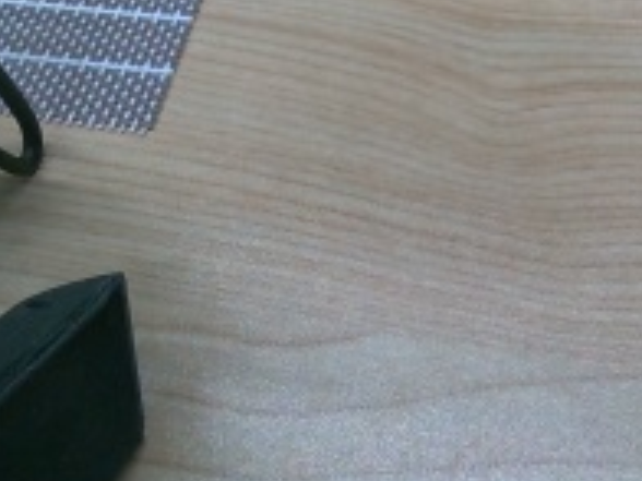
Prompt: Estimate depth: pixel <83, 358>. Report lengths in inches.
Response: 2.9 in

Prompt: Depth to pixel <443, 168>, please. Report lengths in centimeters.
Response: 11.5 cm

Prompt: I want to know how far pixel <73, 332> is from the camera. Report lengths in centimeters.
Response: 7.4 cm

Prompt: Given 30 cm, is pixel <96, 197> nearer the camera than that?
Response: yes

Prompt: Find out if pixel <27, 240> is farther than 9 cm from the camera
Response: yes

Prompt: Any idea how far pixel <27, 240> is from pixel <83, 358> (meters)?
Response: 0.048 m

